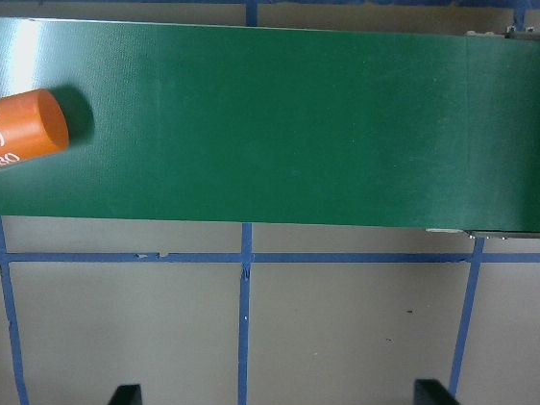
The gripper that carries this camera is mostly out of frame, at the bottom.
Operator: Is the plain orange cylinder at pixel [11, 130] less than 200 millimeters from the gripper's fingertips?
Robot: no
